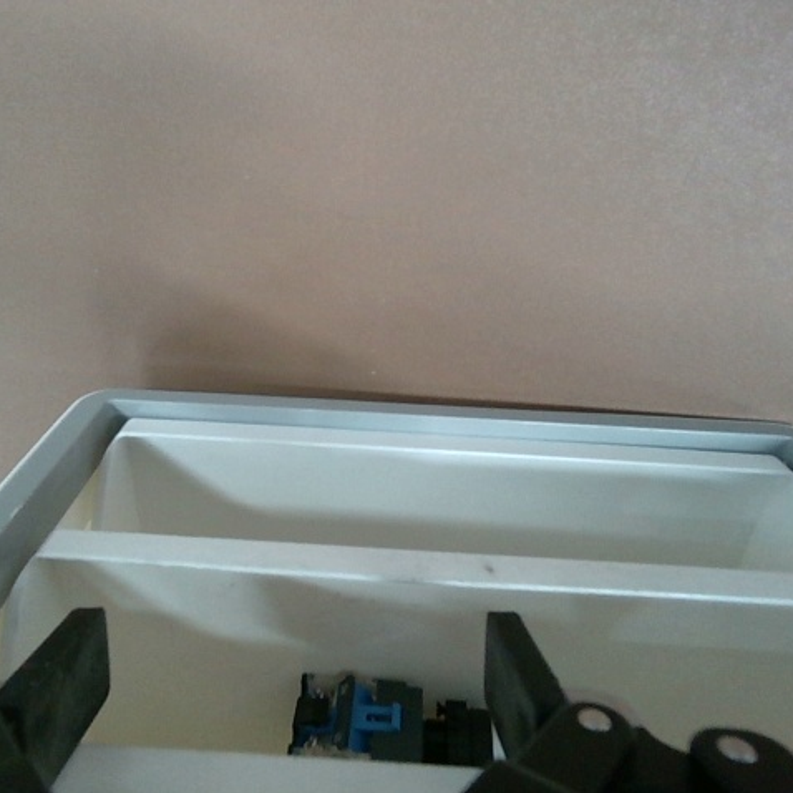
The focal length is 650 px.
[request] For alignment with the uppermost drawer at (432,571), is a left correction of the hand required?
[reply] no
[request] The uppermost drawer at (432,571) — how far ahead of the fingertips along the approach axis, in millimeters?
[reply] 13 mm.
